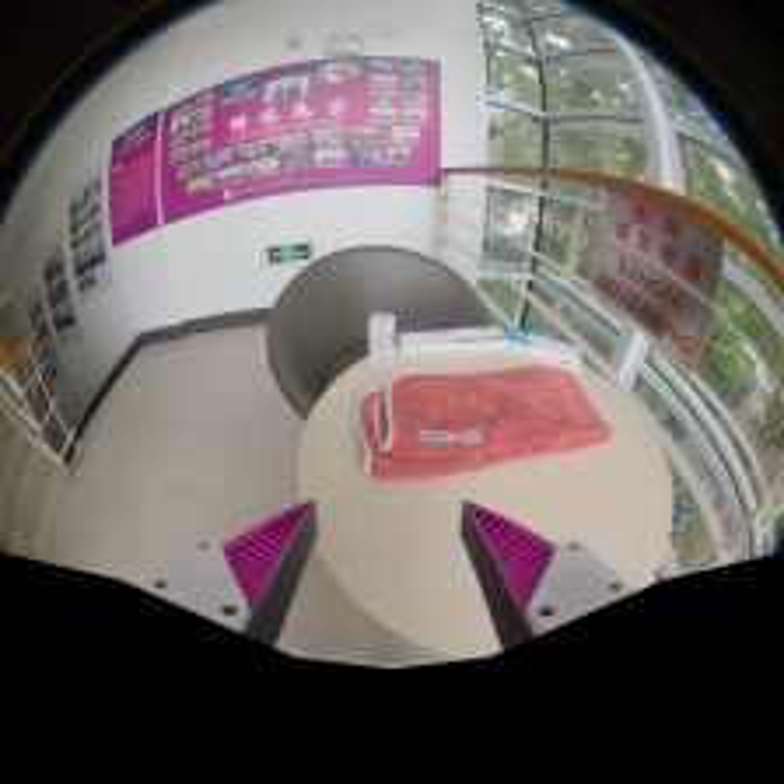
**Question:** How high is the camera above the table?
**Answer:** ~30.5 centimeters.

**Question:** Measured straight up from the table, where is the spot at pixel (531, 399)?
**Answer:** ~2.3 centimeters.

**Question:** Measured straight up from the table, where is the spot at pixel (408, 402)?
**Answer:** ~2.1 centimeters.

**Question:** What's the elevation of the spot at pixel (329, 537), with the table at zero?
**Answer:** ~0.0 centimeters.

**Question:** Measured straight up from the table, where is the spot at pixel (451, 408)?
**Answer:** ~1.8 centimeters.

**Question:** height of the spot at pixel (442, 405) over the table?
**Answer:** ~1.9 centimeters.

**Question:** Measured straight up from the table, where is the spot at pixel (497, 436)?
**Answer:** ~2.6 centimeters.

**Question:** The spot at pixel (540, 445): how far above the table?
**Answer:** ~1.6 centimeters.

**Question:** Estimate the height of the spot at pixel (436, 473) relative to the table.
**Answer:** ~0.0 centimeters.

